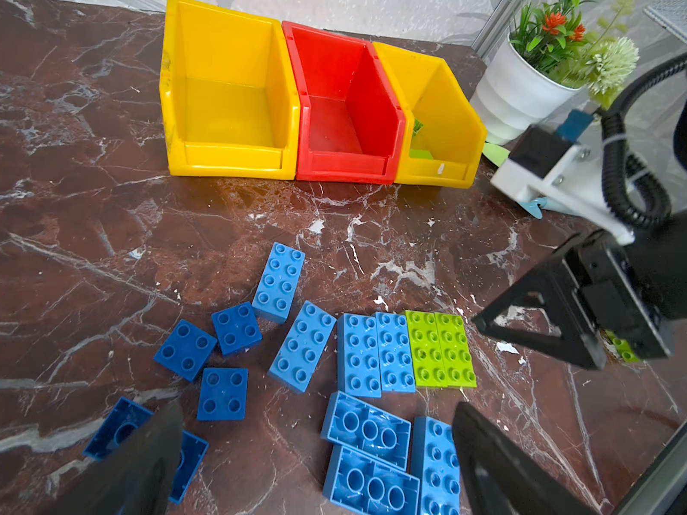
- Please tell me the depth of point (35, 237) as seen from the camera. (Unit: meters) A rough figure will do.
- I'd say 0.21 m.
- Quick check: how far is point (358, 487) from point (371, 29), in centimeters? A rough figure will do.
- About 70 cm, straight-line.
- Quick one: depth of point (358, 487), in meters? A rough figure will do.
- I'd say 0.21 m.
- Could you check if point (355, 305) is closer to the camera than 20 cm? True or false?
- false
